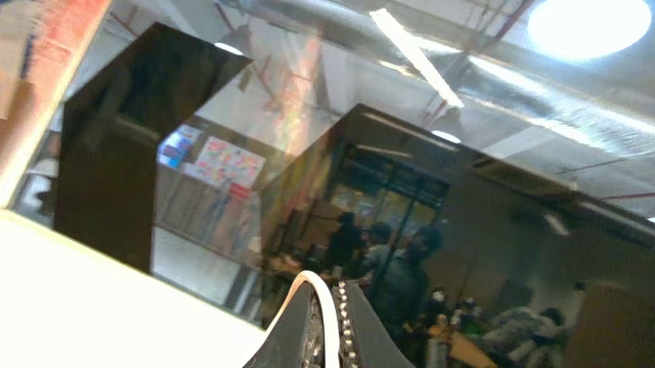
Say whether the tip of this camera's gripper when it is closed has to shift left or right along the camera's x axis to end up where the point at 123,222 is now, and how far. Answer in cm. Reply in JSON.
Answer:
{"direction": "left", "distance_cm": 38.7}

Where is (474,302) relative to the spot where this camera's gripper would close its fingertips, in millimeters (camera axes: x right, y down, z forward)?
(248, 168, 470)

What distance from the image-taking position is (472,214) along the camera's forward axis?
0.592 meters

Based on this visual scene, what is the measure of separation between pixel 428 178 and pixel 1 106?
0.760 m

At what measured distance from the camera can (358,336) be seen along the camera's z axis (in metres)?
0.065

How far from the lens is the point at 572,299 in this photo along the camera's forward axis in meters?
0.563

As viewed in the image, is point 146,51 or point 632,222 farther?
point 146,51

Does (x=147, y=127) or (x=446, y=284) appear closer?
(x=446, y=284)

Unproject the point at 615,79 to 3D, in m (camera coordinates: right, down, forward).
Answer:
(1.224, -0.452, 1.410)

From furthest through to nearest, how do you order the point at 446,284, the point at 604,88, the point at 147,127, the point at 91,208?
the point at 604,88, the point at 147,127, the point at 91,208, the point at 446,284

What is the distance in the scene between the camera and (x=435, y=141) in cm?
62.2

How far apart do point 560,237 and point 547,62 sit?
119.0cm

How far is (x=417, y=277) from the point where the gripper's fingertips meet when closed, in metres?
0.518

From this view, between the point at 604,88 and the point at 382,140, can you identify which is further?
the point at 604,88

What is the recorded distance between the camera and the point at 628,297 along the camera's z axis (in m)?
0.562

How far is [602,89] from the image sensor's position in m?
1.407

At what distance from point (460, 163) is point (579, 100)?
3.962 ft

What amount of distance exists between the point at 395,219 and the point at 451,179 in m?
0.127

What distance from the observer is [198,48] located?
717 mm

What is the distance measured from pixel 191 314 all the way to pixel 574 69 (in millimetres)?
1723

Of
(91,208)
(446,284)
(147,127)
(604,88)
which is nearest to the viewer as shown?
(446,284)

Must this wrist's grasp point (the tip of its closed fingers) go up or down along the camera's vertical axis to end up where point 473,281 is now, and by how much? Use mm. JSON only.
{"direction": "down", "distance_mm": 134}

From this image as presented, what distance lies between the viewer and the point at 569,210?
1.928ft

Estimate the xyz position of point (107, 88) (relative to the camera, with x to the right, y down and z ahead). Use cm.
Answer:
(-44.2, -19.1, 65.6)

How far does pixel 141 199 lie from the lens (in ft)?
2.078

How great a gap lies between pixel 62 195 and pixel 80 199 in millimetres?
31

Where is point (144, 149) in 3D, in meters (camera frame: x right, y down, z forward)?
(-0.369, -0.069, 0.658)
